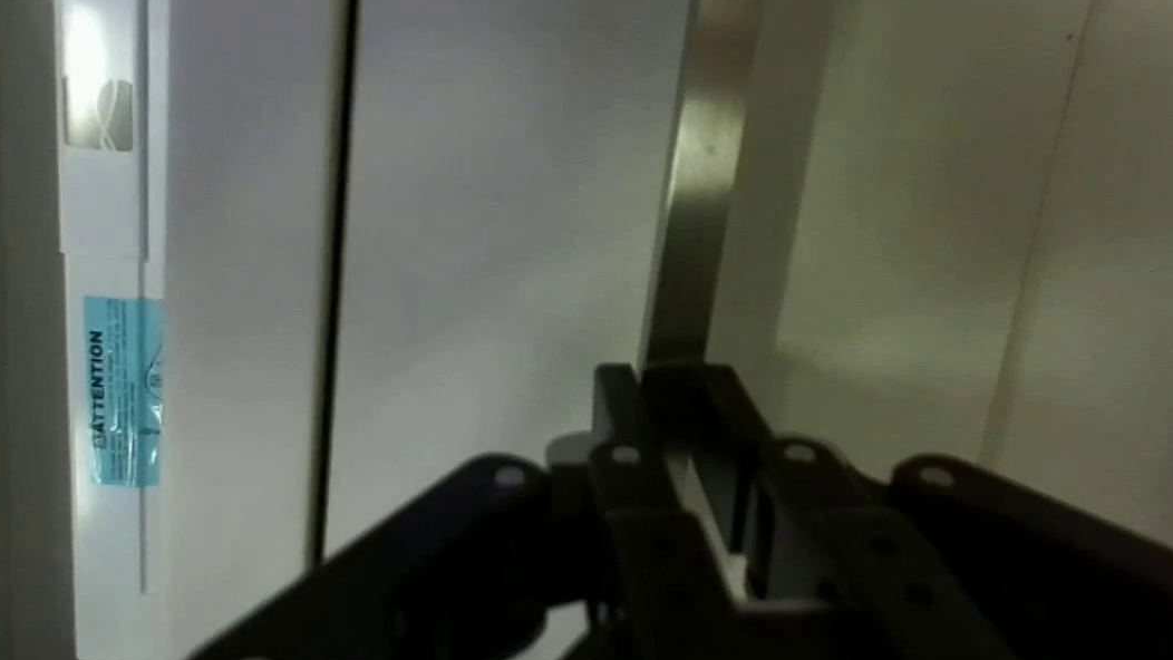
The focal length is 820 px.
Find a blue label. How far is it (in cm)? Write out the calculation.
Pixel: (123, 318)
Edge pixels: (122, 298), (124, 485)
Size in the image = √((124 - 122)² + (485 - 298)²) = 187 px
Real size ≈ 9.1 cm
Depth = focal length · real size / size in the image = 820 · 9.1 / 187 = 39.9 cm
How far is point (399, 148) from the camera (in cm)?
18.1
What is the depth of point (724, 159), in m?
0.161
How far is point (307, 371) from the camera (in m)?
0.190
